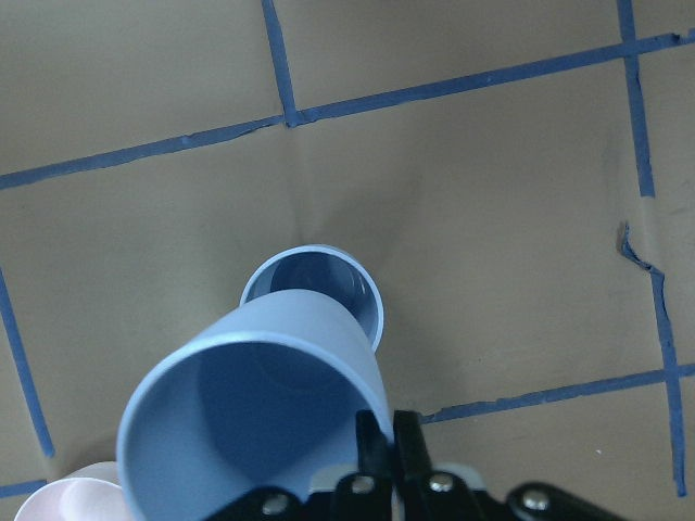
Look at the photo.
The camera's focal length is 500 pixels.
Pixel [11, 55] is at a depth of thirty-six centimetres.
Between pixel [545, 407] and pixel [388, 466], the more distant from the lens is pixel [545, 407].
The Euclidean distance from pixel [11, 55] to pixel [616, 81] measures forty-three centimetres.
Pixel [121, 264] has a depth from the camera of thirty-seven centimetres.
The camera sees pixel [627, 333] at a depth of thirty-seven centimetres.
